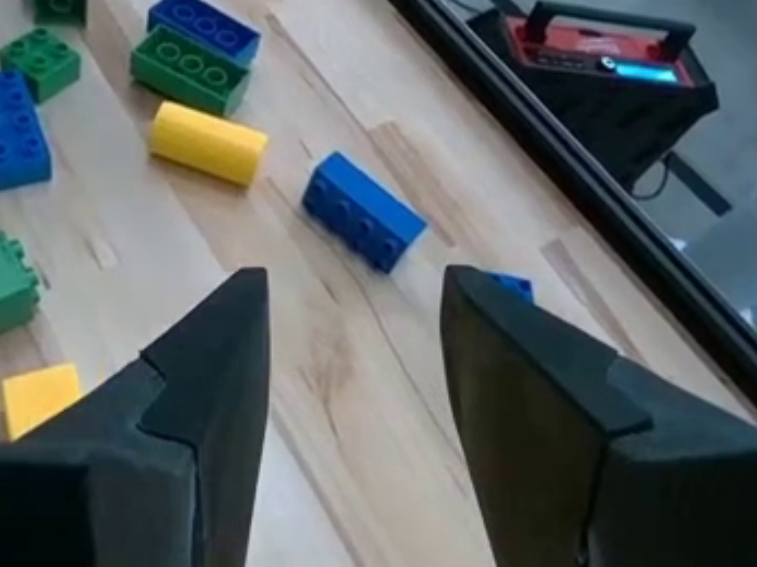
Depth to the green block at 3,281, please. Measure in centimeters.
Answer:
Roughly 30.4 cm.
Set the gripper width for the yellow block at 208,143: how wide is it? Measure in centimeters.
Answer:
Roughly 3.1 cm.
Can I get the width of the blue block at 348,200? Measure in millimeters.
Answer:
Roughly 36 mm.
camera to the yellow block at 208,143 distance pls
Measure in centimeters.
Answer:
Roughly 38.3 cm.
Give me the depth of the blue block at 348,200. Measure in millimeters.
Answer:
Roughly 374 mm.
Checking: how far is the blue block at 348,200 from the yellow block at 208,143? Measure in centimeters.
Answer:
Roughly 8.1 cm.
